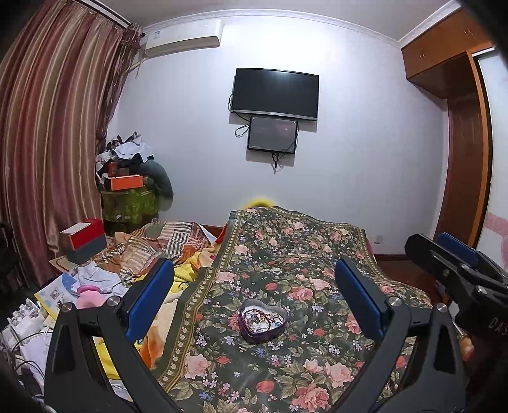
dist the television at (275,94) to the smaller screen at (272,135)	0.38m
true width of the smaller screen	0.41m
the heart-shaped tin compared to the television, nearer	the heart-shaped tin
